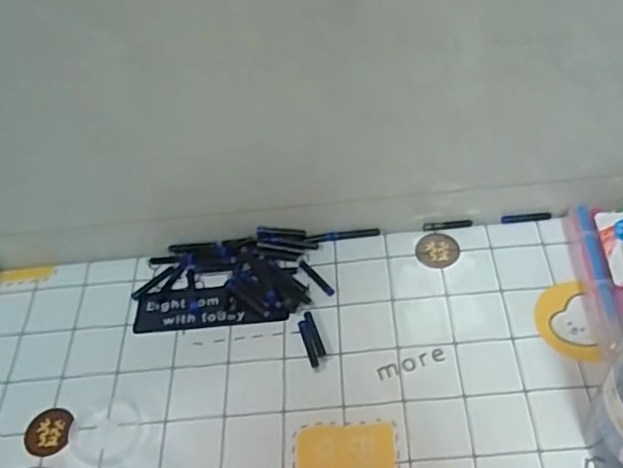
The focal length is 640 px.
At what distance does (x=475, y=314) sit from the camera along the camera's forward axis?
556 mm

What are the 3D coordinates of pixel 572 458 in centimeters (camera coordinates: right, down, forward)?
(19.5, 16.8, 46.6)

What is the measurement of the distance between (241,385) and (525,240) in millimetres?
295

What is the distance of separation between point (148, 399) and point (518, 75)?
1.301 feet

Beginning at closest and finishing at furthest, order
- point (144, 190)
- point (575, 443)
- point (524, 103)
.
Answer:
1. point (575, 443)
2. point (524, 103)
3. point (144, 190)

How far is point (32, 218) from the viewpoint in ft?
2.033

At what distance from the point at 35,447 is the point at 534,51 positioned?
1.625ft

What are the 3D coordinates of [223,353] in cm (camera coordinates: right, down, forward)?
(-7.6, 10.4, 56.4)

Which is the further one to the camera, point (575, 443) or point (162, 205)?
point (162, 205)

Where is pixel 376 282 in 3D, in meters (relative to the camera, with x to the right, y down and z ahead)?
(0.060, 0.044, 0.589)

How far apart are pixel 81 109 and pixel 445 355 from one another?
1.179ft

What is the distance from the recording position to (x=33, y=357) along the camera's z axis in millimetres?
588

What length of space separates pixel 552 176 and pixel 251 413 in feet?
1.161

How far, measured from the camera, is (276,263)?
0.611 metres

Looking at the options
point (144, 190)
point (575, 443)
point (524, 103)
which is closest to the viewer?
point (575, 443)

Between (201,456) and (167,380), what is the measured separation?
78 mm

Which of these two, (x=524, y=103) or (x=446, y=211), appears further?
(x=446, y=211)

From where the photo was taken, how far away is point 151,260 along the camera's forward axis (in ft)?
2.086

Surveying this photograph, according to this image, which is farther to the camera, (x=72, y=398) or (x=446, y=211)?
(x=446, y=211)

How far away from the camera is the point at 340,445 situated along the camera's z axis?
49.3 cm

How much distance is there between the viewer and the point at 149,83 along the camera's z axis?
1.708 ft

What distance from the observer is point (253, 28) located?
1.557ft

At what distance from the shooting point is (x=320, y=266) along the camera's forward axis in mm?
609
